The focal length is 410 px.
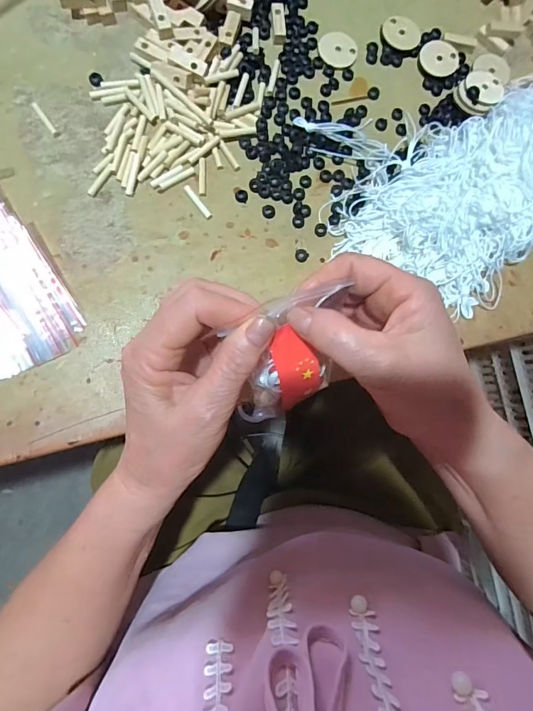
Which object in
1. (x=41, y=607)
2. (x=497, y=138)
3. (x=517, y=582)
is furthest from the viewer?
(x=497, y=138)

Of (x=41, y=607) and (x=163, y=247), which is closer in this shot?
(x=41, y=607)

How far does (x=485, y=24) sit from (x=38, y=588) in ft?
1.861

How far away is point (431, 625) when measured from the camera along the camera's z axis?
0.244 metres

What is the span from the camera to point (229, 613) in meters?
0.263

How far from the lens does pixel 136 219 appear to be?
317mm

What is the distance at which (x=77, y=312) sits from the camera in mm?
301

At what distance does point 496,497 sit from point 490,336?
14.4cm

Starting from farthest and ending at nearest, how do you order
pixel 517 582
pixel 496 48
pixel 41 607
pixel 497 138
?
pixel 496 48
pixel 497 138
pixel 517 582
pixel 41 607

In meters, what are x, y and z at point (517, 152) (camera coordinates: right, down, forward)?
(0.193, -0.156, 0.312)

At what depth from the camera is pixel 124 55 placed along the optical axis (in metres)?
0.334

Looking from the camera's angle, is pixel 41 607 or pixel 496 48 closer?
pixel 41 607

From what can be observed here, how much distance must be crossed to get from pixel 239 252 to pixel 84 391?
15.7cm

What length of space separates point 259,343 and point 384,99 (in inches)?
10.92

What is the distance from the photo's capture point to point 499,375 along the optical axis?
2.033 ft

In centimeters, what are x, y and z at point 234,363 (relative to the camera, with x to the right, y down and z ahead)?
(-1.7, 0.4, 20.8)

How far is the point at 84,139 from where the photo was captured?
0.318 m

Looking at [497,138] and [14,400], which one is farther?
[497,138]

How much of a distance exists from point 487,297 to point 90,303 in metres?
0.314

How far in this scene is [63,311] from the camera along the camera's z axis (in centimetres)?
29.6

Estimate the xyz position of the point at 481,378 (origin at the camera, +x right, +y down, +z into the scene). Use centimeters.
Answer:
(35.6, 3.8, 67.3)

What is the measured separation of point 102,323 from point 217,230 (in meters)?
0.114

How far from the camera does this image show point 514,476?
0.226m
